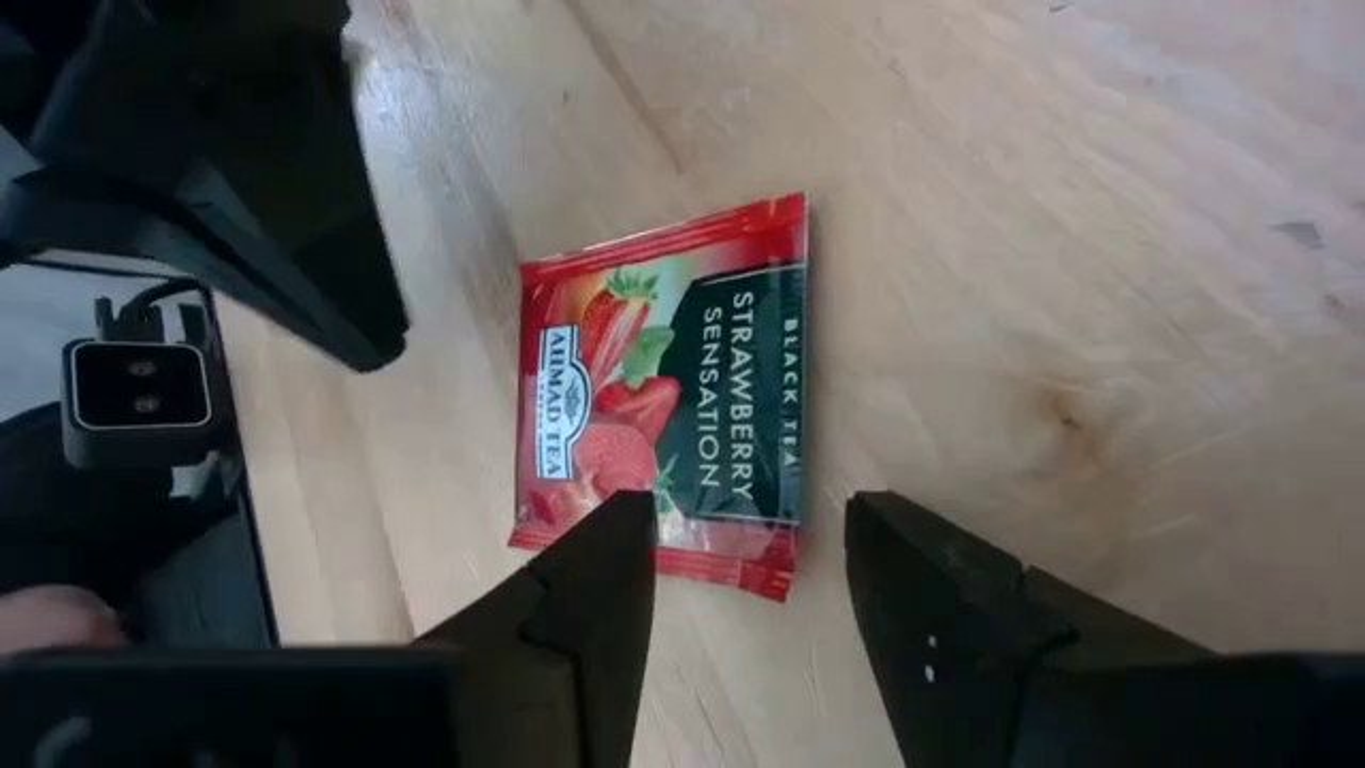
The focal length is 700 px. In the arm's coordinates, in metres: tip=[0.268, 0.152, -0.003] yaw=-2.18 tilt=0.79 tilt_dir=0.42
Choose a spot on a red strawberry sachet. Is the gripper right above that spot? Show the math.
Red strawberry sachet: pixel (666, 310)
Going straight down, the gripper lands at: (777, 503)
Gap right in the picture: about -0.026 m
Gap up in the picture: about 0.033 m
Picture right, in the arm's axes = (cos(yaw), sin(yaw)) = (cos(-2.18), sin(-2.18)) = (-0.572, -0.820)
Picture up, in the arm's axes = (-sin(yaw), cos(yaw)) = (0.820, -0.572)
Move = gap right * picture right + gap up * picture up = -0.026 * (-0.572, -0.820) + 0.033 * (0.820, -0.572) = (0.042, 0.002) m
Target = tip + move = (0.268, 0.152) + (0.042, 0.002) = (0.310, 0.154) m
Length of the move = sqrt(0.042^2 + 0.002^2) = 0.042 m
Lined up (within 0.02 m)? 0.042 >= 0.02, so no
